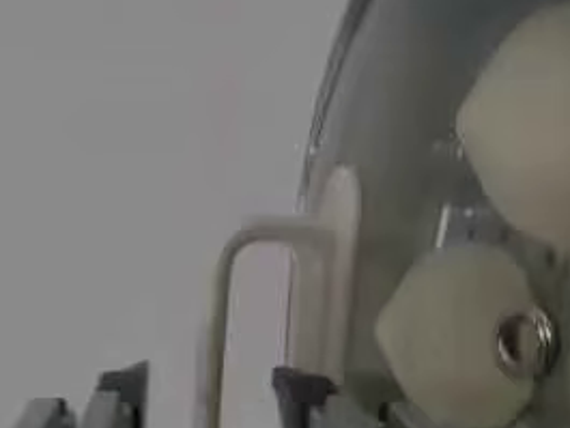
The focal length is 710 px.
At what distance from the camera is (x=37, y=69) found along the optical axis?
50.2 centimetres

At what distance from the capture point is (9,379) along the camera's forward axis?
0.49 meters

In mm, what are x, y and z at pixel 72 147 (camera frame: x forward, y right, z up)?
(507, -158, 49)

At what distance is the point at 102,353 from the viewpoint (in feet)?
1.67

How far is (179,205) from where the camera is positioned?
20.73 inches

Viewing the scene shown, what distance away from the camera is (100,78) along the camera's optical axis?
20.22 inches

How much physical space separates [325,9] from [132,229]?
0.23 metres

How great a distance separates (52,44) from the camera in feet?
1.66

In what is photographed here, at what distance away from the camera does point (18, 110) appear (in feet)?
1.64

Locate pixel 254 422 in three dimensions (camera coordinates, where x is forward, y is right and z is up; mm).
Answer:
(544, -25, -159)

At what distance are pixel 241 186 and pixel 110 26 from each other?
0.15 m

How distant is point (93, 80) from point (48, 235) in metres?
0.12

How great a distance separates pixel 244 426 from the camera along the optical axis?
0.54 metres

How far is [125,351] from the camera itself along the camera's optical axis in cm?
51.5

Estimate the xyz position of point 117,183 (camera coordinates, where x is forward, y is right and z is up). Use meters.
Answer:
(0.515, -0.126, 0.022)
